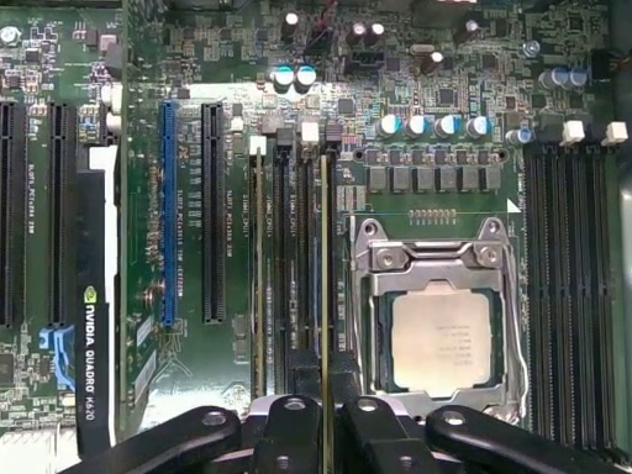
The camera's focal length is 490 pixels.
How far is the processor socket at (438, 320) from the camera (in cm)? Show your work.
Real size ≈ 7.4 cm
Endpoints: (352, 320), (519, 320)
Size in pixels = 519 − 352 = 167 px
Distance from the camera = focal length × real size / size in pixels = 490 × 7.4 / 167 = 21.7 cm
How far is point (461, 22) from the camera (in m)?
0.217
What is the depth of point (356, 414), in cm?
10.9
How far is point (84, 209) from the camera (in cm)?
13.6
